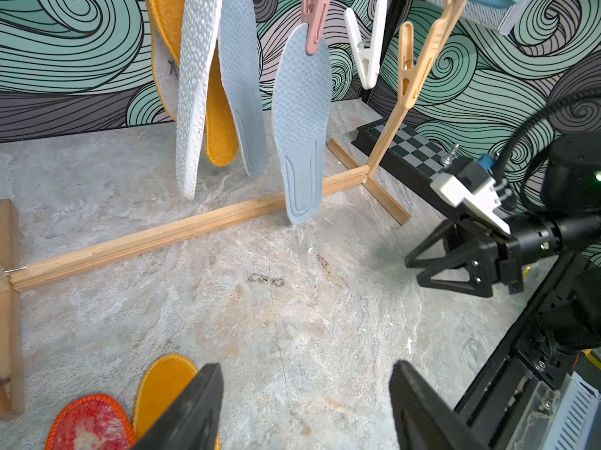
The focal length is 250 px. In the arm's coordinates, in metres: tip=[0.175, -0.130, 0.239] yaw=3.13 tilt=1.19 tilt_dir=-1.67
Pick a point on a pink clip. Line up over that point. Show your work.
Pink clip: at (313, 27)
Going straight down, the gripper lands at: (260, 430)
Error right in the image ≈ 0.001 m
Error up in the image ≈ 0.260 m
Image right, in the arm's axes = (cos(yaw), sin(yaw)) = (cos(3.13), sin(3.13)) = (-1.000, 0.012)
Image up, in the arm's axes = (-sin(yaw), cos(yaw)) = (-0.012, -1.000)
Move = error right * image right + error up * image up = 0.001 * (-1.000, 0.012) + 0.260 * (-0.012, -1.000) = (-0.004, -0.260) m
Target = tip + move = (0.175, -0.130) + (-0.004, -0.260) = (0.171, -0.390) m
Distance to move = sqrt((-0.004)^2 + (-0.260)^2) = 0.260 m
Lined up before moving (within 0.02 m)? 0.260 >= 0.02, so no
